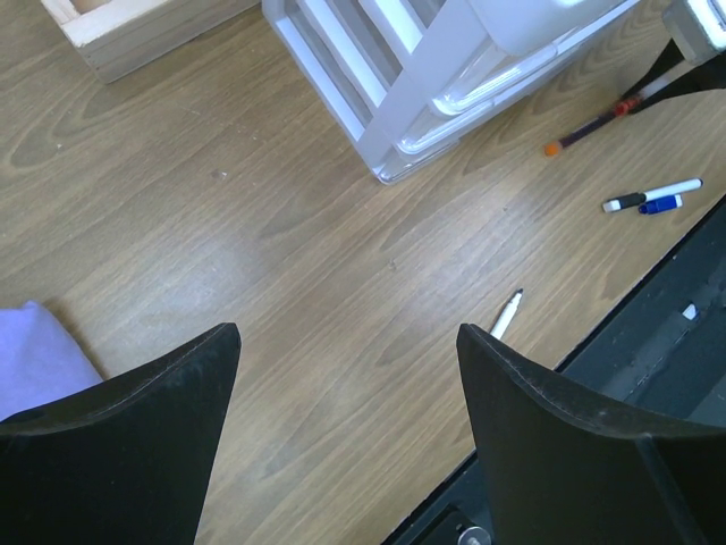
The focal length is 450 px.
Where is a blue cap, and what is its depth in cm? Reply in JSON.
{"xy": [666, 203], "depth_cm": 41.0}
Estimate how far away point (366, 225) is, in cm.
35.9
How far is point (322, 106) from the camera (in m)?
0.354
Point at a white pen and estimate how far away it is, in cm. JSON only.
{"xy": [505, 318], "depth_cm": 37.6}
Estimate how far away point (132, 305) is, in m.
0.319
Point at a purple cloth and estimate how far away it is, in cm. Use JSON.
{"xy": [43, 366], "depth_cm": 27.8}
